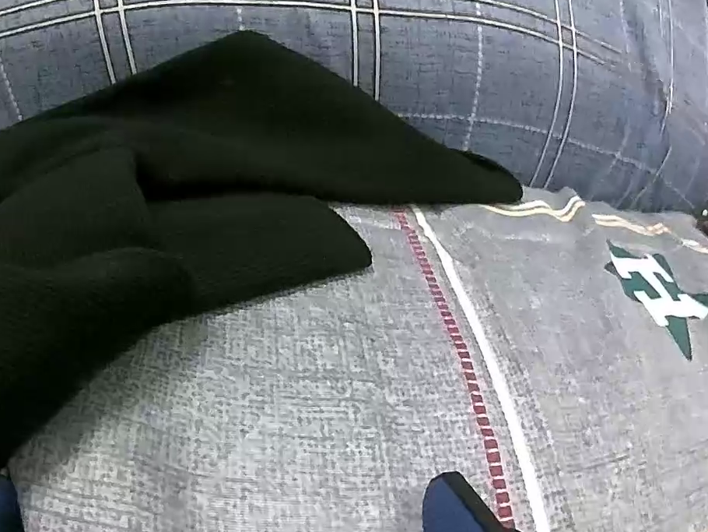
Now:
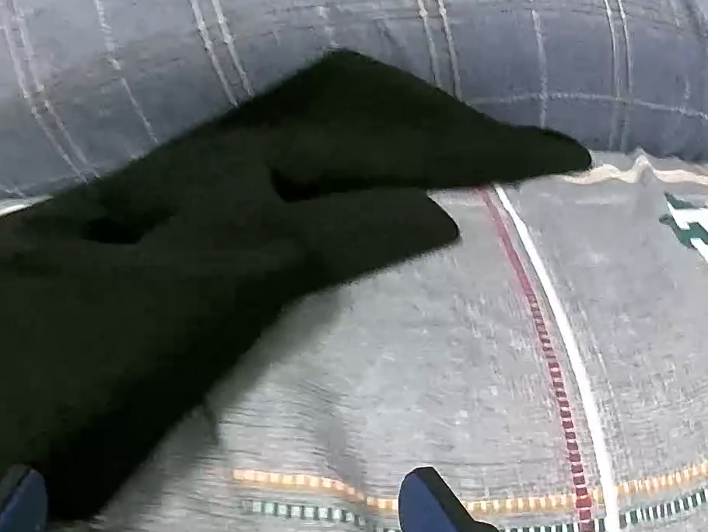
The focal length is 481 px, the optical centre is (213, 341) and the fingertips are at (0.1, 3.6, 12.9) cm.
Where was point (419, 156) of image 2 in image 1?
[325, 163]
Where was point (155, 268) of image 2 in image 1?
out of view
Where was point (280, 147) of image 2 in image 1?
[156, 136]
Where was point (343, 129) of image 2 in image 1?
[236, 123]
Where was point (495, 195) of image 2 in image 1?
[413, 218]
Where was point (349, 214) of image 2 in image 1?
[234, 224]
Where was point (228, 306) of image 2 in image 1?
[72, 325]
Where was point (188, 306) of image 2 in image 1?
[20, 321]
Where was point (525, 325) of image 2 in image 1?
[454, 387]
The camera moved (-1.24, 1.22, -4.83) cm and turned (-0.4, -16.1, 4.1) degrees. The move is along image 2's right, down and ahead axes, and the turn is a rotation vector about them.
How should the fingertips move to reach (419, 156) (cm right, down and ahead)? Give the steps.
Same point in image 1: (325, 163)
Lens distortion: too large to triangulate
Depth by eye: about 23.3 cm
Right of the camera: about 11.3 cm
Down from the camera: about -10.2 cm
Offset = (right, down, depth) - fingertips = (11.3, -10.2, 23.3) - (0.1, 3.6, 12.9) = (11.2, -13.8, 10.4) cm
Would closing now pinch that exact spot? no
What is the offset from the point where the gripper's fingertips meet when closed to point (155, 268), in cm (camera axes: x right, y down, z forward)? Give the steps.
Same point in image 1: out of view, so can't triangulate
Depth by eye: about 17.7 cm
Right of the camera = (x - centre x) * depth / focal length = (155 - 213) * 17.7 / 481 = -2.1 cm
Down from the camera = (y - centre y) * depth / focal length = (268 - 341) * 17.7 / 481 = -2.7 cm
Offset = (right, down, depth) - fingertips = (-2.1, -2.7, 17.7) - (0.1, 3.6, 12.9) = (-2.2, -6.3, 4.8) cm
Would closing now pinch that exact spot? no
